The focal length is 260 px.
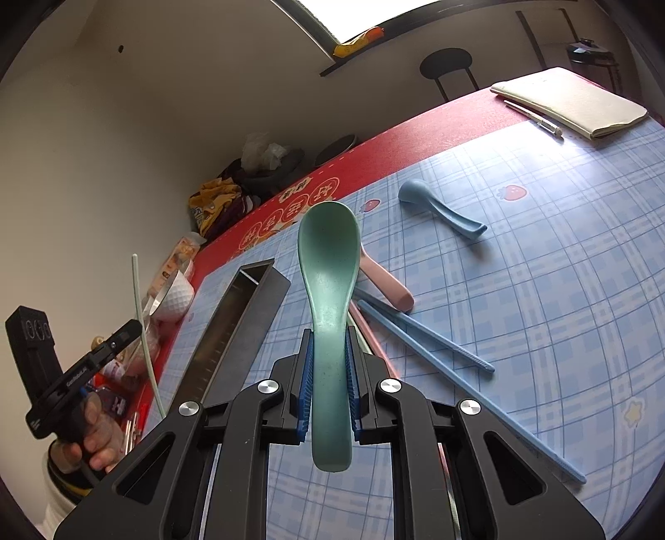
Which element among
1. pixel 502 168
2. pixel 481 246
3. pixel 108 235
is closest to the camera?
pixel 481 246

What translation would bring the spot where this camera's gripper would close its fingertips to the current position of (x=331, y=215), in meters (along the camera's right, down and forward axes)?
(0.001, -0.072, 0.017)

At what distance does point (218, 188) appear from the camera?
3.406ft

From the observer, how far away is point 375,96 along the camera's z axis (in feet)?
3.101

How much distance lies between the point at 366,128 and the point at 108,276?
4.213 feet

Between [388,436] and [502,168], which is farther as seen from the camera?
[502,168]

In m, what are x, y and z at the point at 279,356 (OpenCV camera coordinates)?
(-0.051, 0.084, 0.256)

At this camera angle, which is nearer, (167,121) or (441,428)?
(441,428)

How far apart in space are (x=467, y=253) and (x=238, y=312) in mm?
304

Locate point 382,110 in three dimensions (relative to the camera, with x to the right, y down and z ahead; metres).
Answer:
(0.250, -0.766, 0.988)

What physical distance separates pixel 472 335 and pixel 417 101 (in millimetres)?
1176

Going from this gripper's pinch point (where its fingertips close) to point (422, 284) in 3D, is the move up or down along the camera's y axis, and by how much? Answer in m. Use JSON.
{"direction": "up", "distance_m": 0.030}

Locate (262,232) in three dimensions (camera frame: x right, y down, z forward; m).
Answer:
(-0.139, -0.094, 0.529)

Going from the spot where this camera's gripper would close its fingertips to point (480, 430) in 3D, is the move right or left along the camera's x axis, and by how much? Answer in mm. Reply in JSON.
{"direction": "right", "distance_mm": 41}

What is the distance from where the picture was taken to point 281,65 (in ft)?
2.879

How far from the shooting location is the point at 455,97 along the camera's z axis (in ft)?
2.692

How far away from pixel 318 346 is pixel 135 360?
2.022ft

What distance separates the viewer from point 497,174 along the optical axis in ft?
0.682

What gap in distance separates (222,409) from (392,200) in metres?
0.288

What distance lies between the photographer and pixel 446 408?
0.223 feet

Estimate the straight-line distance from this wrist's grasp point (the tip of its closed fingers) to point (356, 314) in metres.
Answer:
0.091

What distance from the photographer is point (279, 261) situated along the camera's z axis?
390mm

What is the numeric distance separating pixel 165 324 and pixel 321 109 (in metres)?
1.103

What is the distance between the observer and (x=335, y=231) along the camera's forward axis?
5.61 inches

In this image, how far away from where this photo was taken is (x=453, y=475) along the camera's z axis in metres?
0.050

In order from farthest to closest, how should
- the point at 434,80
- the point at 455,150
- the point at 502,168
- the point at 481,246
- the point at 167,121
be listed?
the point at 167,121, the point at 434,80, the point at 455,150, the point at 502,168, the point at 481,246

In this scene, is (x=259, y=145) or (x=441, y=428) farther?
(x=259, y=145)
